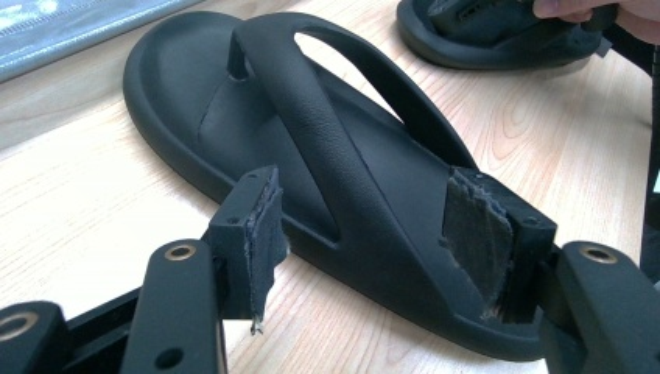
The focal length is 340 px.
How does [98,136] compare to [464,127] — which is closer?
[98,136]

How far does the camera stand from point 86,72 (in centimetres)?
19.5

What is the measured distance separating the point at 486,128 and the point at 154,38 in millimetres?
244

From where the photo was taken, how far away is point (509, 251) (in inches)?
2.97

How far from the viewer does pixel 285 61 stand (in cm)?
15.7

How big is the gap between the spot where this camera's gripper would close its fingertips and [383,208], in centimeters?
3.7

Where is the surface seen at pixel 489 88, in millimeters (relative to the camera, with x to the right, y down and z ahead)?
(143, -89, 301)

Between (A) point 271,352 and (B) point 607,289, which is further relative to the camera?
(A) point 271,352

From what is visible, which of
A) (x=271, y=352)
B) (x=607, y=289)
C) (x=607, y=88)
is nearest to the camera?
(x=607, y=289)

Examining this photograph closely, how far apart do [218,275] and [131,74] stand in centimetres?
15.9

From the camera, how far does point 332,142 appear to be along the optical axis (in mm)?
150

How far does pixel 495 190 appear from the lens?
88 millimetres

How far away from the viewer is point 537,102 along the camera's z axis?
0.31 m

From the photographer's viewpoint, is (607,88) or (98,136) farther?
(607,88)

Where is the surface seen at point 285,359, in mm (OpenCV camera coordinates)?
(-20, 78, 152)

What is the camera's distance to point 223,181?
16.5cm

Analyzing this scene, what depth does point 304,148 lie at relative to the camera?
15.3 cm

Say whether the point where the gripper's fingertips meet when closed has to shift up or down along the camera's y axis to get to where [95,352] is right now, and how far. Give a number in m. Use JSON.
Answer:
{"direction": "down", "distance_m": 0.022}

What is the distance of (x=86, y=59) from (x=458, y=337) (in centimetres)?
25.6

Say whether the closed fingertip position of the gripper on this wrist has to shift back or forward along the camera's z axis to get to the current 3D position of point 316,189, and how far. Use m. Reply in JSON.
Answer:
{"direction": "forward", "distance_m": 0.056}

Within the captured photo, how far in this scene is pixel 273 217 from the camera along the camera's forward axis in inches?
3.68

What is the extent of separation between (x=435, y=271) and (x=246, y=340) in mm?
93

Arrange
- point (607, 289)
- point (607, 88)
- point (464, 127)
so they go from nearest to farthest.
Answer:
point (607, 289)
point (464, 127)
point (607, 88)

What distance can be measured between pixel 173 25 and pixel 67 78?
0.218 ft

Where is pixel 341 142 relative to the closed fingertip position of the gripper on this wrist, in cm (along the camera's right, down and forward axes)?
(-0.4, -2.7, 3.7)

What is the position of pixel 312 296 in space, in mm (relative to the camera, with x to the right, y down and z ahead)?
(-9, 55, 169)

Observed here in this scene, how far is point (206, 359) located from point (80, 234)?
0.14 meters
